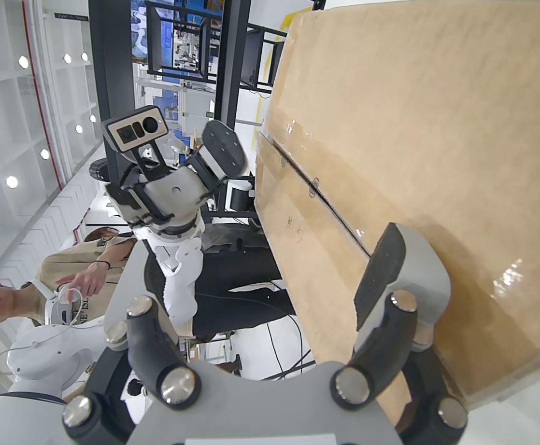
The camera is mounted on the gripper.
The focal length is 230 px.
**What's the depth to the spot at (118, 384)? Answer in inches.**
Somewhere near 2.9 inches.

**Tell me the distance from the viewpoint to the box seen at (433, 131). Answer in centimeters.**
I'd say 8.6 centimeters.

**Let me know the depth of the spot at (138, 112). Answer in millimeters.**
The camera is 262 millimeters from the spot at (138, 112).

